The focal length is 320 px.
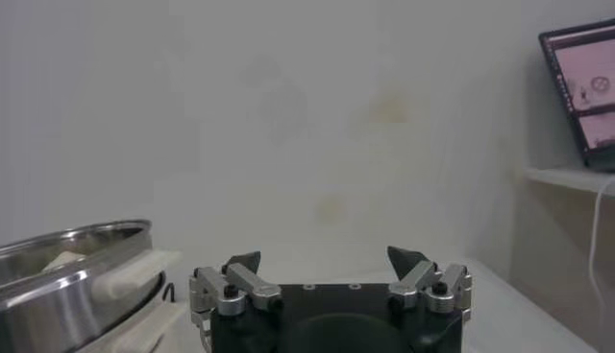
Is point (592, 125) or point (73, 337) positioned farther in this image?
point (592, 125)

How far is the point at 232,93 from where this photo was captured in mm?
616

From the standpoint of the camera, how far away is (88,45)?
0.601 meters

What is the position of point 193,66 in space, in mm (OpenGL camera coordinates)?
(-225, 224, -609)

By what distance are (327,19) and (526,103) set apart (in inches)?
17.01

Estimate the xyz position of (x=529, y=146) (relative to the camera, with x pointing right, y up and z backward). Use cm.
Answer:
(45.1, 7.5, -64.3)

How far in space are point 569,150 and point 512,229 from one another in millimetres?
198

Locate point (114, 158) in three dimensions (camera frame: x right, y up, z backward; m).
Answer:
(-0.395, 0.048, -0.636)

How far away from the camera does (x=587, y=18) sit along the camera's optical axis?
61.9 centimetres

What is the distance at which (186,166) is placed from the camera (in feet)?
2.083

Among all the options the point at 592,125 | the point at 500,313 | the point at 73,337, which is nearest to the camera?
the point at 73,337

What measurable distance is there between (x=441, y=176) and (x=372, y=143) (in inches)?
6.26

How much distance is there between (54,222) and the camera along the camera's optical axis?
659mm

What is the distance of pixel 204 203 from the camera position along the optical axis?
64.5 cm

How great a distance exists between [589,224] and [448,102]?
40.6 centimetres

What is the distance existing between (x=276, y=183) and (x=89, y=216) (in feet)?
1.307

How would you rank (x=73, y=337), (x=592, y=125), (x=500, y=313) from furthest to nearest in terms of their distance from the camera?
(x=592, y=125) > (x=500, y=313) > (x=73, y=337)

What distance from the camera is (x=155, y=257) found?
34.1 centimetres

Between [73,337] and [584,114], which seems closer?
[73,337]

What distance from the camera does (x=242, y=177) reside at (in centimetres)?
63.8

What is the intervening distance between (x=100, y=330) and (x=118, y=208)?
1.413 feet

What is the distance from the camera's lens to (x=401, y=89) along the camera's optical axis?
2.048 ft
